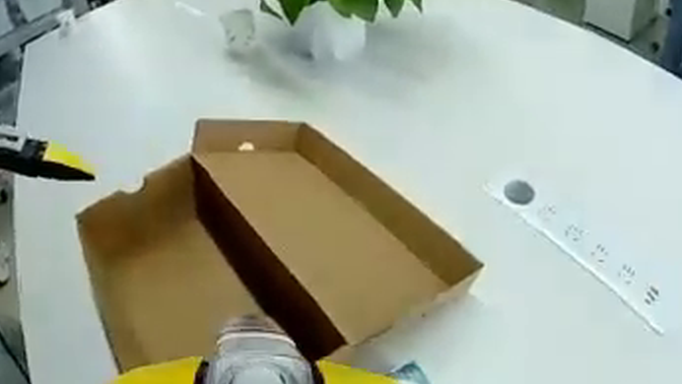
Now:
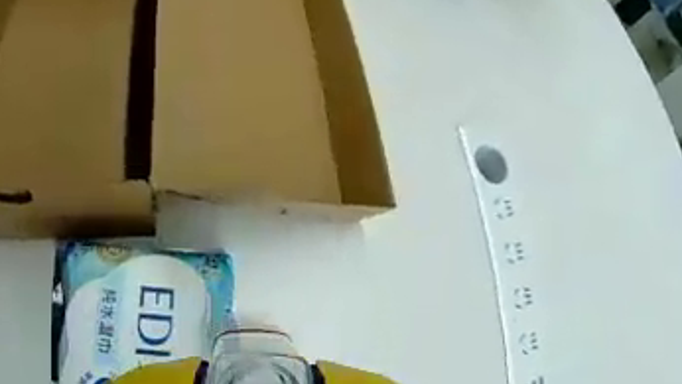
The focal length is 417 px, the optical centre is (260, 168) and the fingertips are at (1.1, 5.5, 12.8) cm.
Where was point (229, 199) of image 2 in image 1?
[392, 326]
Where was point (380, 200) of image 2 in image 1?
[471, 268]
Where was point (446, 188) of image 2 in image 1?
[502, 229]
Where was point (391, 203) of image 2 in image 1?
[479, 265]
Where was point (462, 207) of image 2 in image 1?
[521, 233]
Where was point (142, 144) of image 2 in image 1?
[316, 328]
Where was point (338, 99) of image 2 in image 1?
[399, 226]
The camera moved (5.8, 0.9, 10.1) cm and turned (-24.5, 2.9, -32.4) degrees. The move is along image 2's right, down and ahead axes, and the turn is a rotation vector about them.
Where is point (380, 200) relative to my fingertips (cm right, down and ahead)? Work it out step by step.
Same point in image 1: (471, 268)
Lens distortion: too large to triangulate
Depth by eye ≈ 27.6 cm
Right of the camera ≈ 8.2 cm
Down from the camera ≈ 2.2 cm
From the fingertips = (right, down, depth) − fingertips = (8.2, 2.2, 27.6) − (1.1, 5.5, 12.8) = (7.1, -3.3, 14.8) cm
Between the fingers? no
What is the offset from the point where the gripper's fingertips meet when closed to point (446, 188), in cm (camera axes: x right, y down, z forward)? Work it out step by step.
Same point in image 1: (502, 229)
Lens distortion: too large to triangulate
Depth by eye ≈ 33.4 cm
Right of the camera ≈ 16.0 cm
Down from the camera ≈ 1.7 cm
From the fingertips = (right, down, depth) − fingertips = (16.0, 1.7, 33.4) − (1.1, 5.5, 12.8) = (14.9, -3.8, 20.6) cm
Between the fingers? no
